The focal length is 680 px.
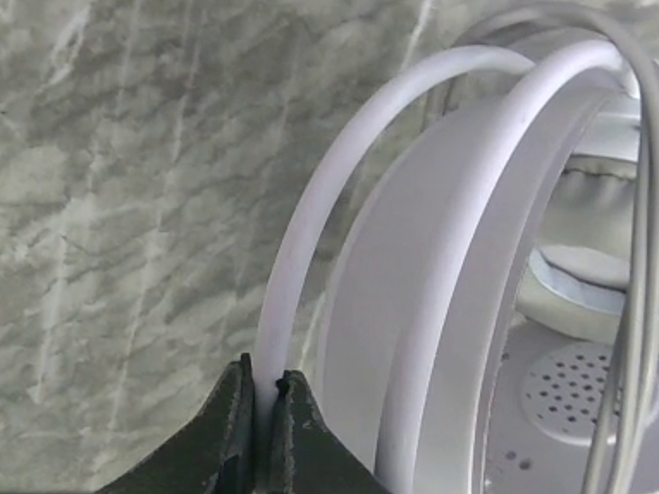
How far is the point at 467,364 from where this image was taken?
0.13 metres

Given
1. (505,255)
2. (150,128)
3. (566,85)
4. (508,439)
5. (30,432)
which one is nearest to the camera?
(505,255)

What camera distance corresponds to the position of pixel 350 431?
0.477ft

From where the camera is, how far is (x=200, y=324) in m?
0.24

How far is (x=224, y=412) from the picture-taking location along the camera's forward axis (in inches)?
4.28

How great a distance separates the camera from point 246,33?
0.20 metres

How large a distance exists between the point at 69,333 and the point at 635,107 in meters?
0.18

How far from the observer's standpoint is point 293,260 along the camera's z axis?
0.13 meters

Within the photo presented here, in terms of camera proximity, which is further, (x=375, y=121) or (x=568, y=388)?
(x=568, y=388)

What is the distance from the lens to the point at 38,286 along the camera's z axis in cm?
20.4

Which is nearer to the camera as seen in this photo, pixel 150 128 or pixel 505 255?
pixel 505 255

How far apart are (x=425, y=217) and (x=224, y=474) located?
73mm

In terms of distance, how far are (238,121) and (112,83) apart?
0.04 meters

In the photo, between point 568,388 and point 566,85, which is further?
point 568,388

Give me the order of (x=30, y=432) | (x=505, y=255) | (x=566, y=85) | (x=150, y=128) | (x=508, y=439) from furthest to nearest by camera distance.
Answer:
1. (x=508, y=439)
2. (x=30, y=432)
3. (x=150, y=128)
4. (x=566, y=85)
5. (x=505, y=255)

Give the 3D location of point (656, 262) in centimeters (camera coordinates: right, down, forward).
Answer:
(9.1, 0.5, 19.1)

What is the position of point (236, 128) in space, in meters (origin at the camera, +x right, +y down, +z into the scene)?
(-0.029, -0.037, 0.213)

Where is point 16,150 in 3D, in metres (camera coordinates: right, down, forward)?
(-0.085, -0.026, 0.182)

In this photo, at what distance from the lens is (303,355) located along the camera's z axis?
0.933 ft

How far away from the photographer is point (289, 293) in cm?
12.9

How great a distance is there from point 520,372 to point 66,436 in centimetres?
17.6

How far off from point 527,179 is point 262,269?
127 mm

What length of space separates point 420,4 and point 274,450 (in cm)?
17.5
